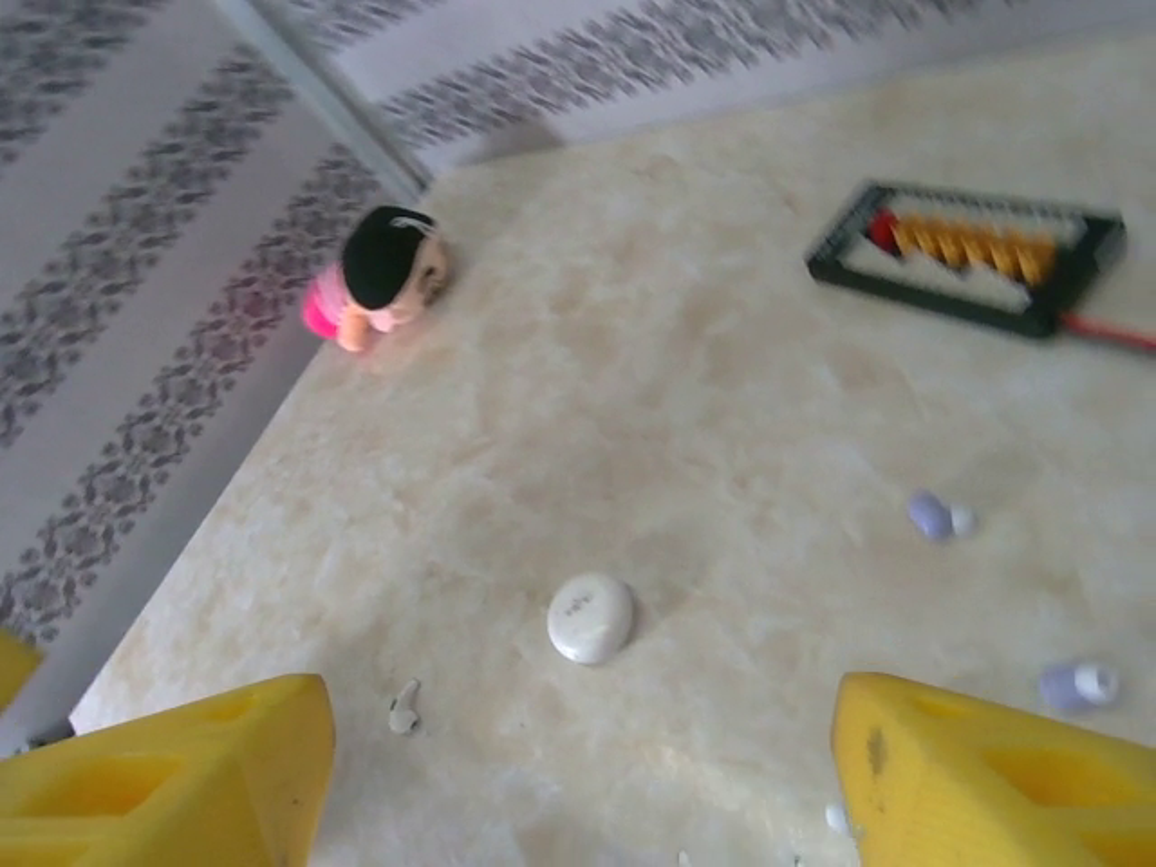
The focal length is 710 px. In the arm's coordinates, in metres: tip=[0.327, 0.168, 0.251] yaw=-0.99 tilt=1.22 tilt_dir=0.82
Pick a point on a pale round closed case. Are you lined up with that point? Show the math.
Pale round closed case: at (591, 616)
Going straight down, the gripper lands: below the image
Offset right in the image ~ -0.129 m
Offset up in the image ~ 0.136 m
Image right, in the arm's axes = (cos(yaw), sin(yaw)) = (cos(-0.99), sin(-0.99)) = (0.549, -0.836)
Image up, in the arm's axes = (-sin(yaw), cos(yaw)) = (0.836, 0.549)
Move = offset right * image right + offset up * image up = -0.129 * (0.549, -0.836) + 0.136 * (0.836, 0.549) = (0.043, 0.183) m
New position = tip + move = (0.327, 0.168) + (0.043, 0.183) = (0.370, 0.351) m
Distance to move = sqrt(0.043**2 + 0.183**2) = 0.188 m
Lined up (within 0.02 m)? 0.188 >= 0.02, so no
